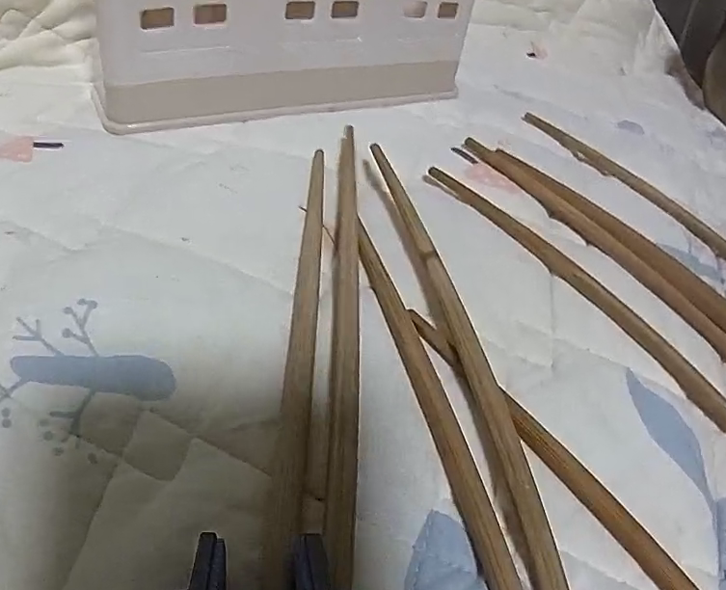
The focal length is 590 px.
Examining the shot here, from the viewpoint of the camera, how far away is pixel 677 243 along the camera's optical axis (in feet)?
0.85

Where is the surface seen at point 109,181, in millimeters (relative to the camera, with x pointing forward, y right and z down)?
(214, -96, -47)

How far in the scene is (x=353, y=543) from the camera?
5.08 inches

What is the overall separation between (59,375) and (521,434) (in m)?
0.13

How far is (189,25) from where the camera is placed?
225 millimetres

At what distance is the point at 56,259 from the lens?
17.8cm

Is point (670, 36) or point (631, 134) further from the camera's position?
point (670, 36)

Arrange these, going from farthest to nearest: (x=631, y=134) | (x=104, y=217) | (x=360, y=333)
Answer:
(x=631, y=134) → (x=104, y=217) → (x=360, y=333)

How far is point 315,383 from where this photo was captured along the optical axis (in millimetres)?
161

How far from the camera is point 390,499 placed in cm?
14.0

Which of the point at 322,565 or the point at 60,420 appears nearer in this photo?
the point at 322,565

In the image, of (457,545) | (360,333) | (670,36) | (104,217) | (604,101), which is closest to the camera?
(457,545)

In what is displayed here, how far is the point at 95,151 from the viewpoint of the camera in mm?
229

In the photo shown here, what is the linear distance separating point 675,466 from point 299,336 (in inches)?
4.88

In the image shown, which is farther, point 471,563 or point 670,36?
point 670,36

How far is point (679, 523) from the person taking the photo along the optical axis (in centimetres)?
14.8

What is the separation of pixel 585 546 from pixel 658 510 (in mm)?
31

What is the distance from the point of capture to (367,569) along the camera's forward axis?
0.12m

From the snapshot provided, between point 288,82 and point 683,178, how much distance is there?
0.23m

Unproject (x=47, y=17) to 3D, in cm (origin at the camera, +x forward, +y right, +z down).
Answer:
(25.6, -15.4, -15.4)

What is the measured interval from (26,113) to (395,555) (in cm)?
25.1

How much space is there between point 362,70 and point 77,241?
16.2 cm

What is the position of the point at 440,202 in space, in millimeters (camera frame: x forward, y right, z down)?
(237, 31, -37)
